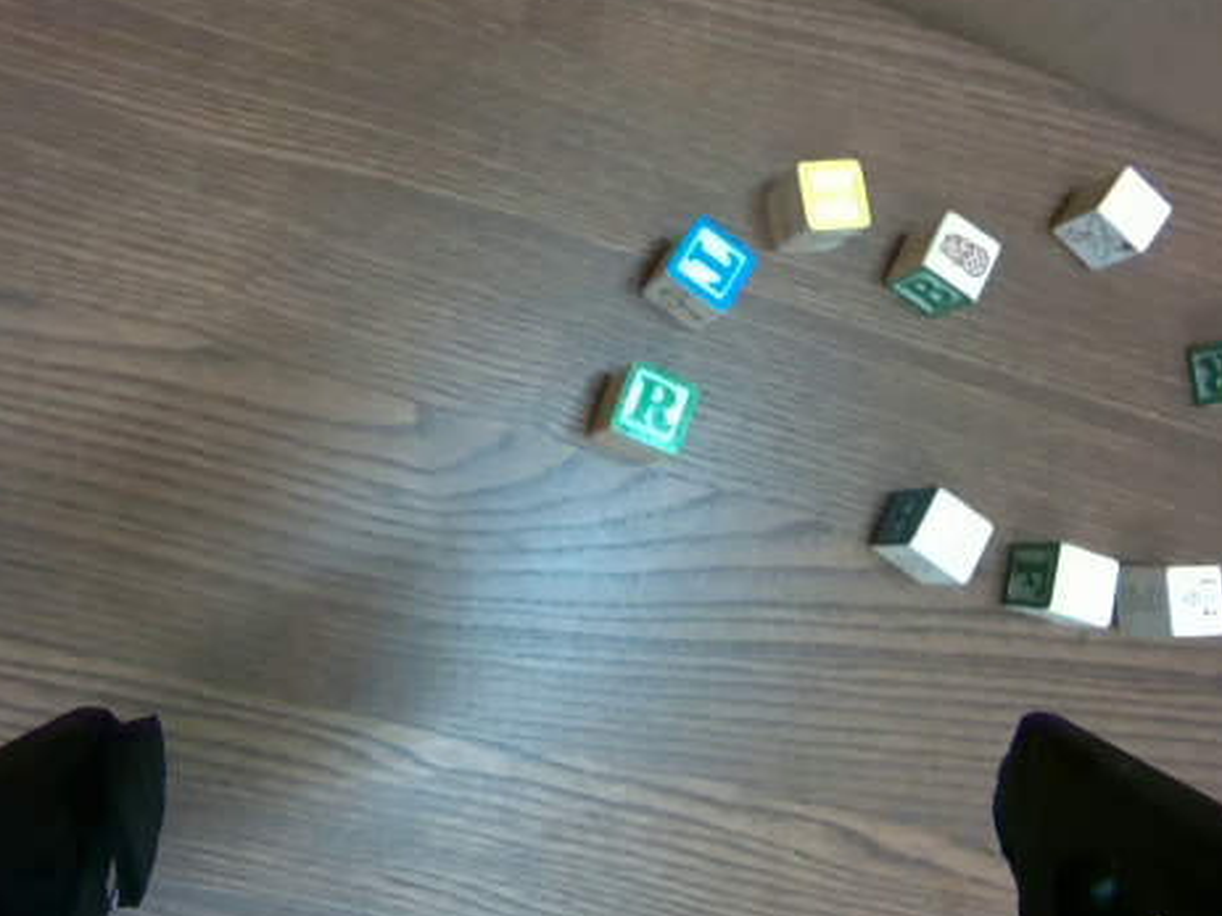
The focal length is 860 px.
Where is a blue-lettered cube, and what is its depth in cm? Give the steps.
Pixel: (708, 267)
Edges: (674, 314), (733, 236)
Span in pixels = sqrt((733 - 674)^2 + (314 - 236)^2) = 98 px
Actual span: about 3.9 cm
Depth = focal length * actual span / span in pixels = 860 * 3.9 / 98 = 34.2 cm
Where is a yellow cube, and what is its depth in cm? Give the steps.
Pixel: (819, 194)
Edges: (769, 210), (866, 201)
Span in pixels = sqrt((866 - 769)^2 + (210 - 201)^2) = 97 px
Actual span: about 4.1 cm
Depth = focal length * actual span / span in pixels = 860 * 4.1 / 97 = 36.4 cm
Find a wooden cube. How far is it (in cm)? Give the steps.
Pixel: (1112, 217)
Edges: (1085, 191), (1144, 251)
Span in pixels = sqrt((1144 - 1085)^2 + (251 - 191)^2) = 84 px
Actual span: about 3.9 cm
Depth = focal length * actual span / span in pixels = 860 * 3.9 / 84 = 39.9 cm
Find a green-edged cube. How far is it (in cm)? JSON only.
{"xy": [650, 402], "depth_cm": 33.3}
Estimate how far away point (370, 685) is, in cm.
32.9
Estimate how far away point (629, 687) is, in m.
0.350
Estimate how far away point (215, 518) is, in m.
0.324
